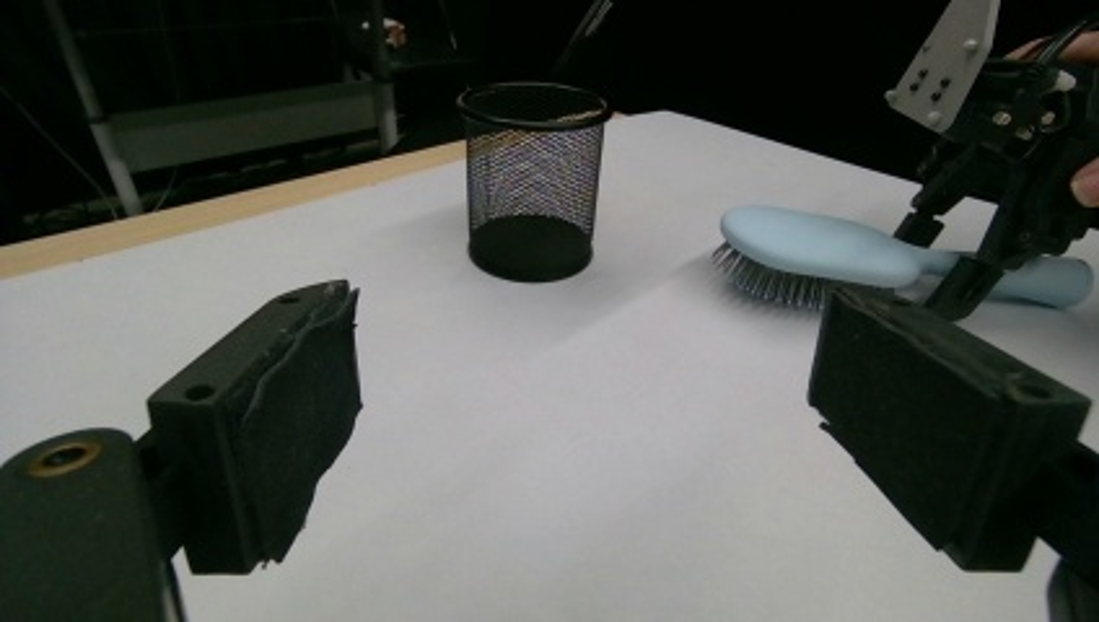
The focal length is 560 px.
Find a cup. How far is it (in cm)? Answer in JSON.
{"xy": [514, 221], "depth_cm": 32.7}
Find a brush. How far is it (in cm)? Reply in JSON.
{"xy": [791, 252], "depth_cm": 32.5}
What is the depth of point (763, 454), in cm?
24.4
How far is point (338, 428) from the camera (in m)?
0.091
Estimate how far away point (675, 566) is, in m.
0.200
